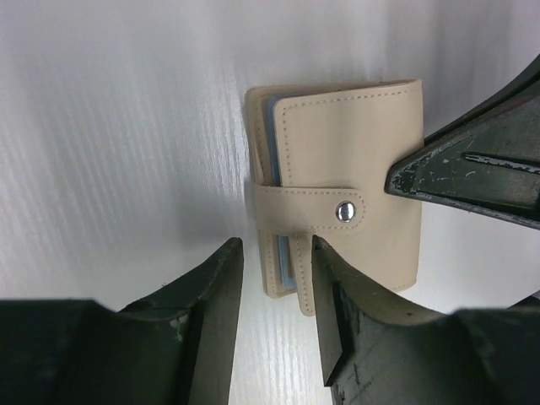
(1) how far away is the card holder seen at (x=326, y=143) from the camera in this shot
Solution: It's 143 mm away.
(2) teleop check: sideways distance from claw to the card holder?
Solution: For the card holder: 22 mm to the right.
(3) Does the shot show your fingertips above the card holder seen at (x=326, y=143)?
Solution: No.
